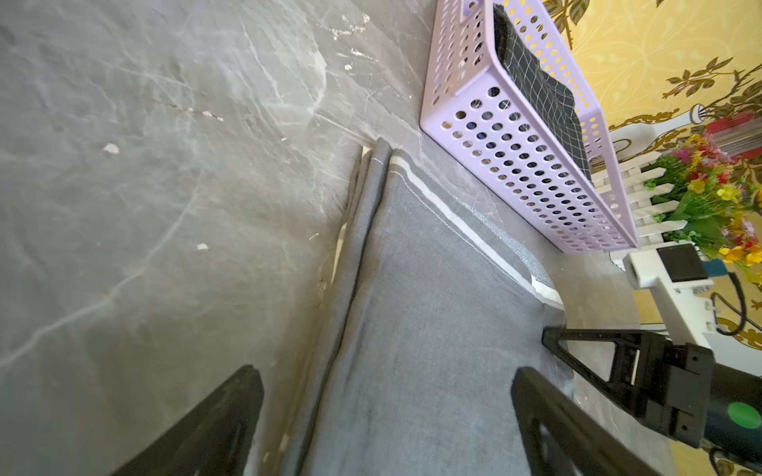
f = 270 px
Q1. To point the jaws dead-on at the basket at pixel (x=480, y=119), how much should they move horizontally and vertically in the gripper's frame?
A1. right by 0.082 meters, then up by 0.065 meters

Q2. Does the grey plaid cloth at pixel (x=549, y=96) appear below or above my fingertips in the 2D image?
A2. above

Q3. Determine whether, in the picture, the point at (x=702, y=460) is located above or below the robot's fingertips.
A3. below

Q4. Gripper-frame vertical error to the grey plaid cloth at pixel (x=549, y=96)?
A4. up by 0.078 meters

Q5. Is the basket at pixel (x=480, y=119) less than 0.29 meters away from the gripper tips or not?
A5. yes

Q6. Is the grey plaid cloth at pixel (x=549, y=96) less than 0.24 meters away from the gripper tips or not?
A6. no

